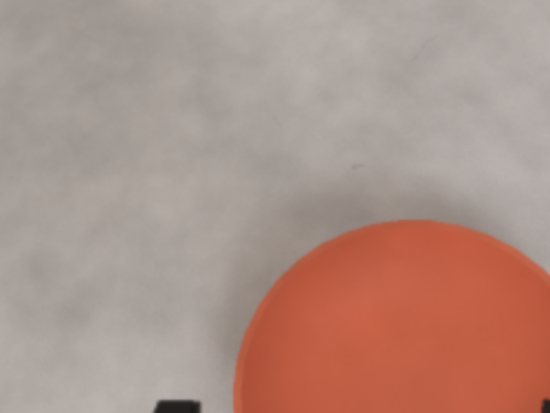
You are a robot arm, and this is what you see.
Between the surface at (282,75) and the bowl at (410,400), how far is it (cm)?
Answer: About 16.9 centimetres.
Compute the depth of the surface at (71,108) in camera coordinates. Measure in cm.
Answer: About 37.1 centimetres.
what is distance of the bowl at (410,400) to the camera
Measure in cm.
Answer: About 27.1 centimetres.
